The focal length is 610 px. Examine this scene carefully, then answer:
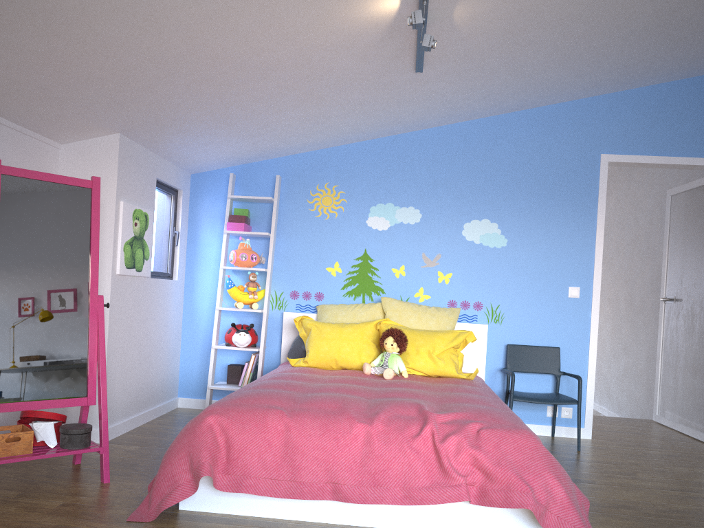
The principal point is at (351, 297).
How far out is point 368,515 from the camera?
255cm

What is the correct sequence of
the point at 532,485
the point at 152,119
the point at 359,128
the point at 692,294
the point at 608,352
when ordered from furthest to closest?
the point at 608,352 → the point at 692,294 → the point at 359,128 → the point at 152,119 → the point at 532,485

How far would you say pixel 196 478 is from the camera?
8.06 feet

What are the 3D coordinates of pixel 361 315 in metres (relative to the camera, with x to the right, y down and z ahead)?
(0.07, 0.13, 4.37)

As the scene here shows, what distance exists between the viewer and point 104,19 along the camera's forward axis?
234cm

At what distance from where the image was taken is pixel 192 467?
8.15 ft

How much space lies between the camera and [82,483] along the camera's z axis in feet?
9.44

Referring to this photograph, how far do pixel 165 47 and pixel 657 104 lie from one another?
3614mm

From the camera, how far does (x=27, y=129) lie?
3.30 metres

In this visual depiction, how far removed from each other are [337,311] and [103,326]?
1810 mm

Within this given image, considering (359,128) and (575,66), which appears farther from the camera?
(359,128)

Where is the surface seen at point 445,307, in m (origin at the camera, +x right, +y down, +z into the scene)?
(0.69, 0.07, 4.48)

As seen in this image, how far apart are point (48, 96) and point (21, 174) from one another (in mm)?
421

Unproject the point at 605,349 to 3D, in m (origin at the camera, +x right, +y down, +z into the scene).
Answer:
(3.07, 0.63, 7.38)

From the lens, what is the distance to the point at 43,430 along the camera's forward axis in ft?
9.32

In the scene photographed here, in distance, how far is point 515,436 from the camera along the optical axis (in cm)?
256

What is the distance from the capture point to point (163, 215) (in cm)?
448

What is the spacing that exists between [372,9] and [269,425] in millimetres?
1847

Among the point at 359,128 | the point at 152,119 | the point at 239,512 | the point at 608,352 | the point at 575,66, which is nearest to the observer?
the point at 239,512

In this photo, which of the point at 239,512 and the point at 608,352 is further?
the point at 608,352

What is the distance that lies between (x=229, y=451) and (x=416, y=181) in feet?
9.16

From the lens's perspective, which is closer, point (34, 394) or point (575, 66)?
point (34, 394)

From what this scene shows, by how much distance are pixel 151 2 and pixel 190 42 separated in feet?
1.19
